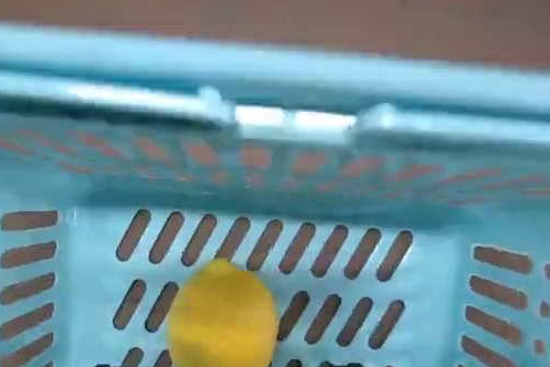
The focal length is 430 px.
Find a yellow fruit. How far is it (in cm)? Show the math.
Position in the image: (221, 329)
Edge pixels: (170, 306), (272, 357)
Apparent size = sqrt((272 - 170)^2 + (357 - 306)^2) = 114 px
Actual size ≈ 6.6 cm
Distance from the camera = focal length * actual size / apparent size = 430 * 6.6 / 114 = 24.9 cm
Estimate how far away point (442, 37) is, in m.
0.272
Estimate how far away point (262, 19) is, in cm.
27.1
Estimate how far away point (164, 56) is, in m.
0.101
